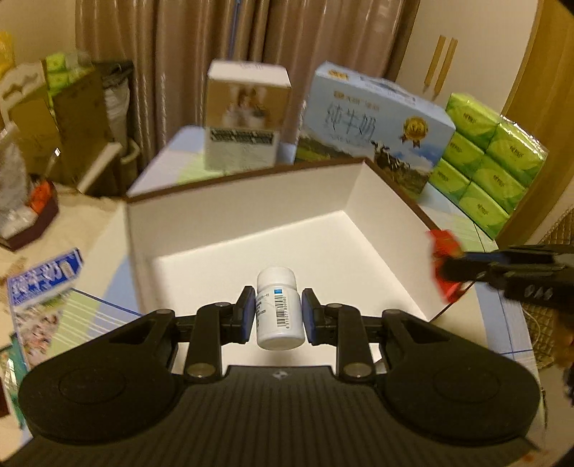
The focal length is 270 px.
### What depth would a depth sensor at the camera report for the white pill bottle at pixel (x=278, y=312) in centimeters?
12.2 centimeters

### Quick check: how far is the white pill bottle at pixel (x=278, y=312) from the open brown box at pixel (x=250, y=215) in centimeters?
24.8 centimeters

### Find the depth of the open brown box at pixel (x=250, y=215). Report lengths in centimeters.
36.0 centimeters

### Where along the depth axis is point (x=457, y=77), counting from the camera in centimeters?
61.0 centimeters

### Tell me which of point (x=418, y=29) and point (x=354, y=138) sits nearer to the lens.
Point (x=354, y=138)

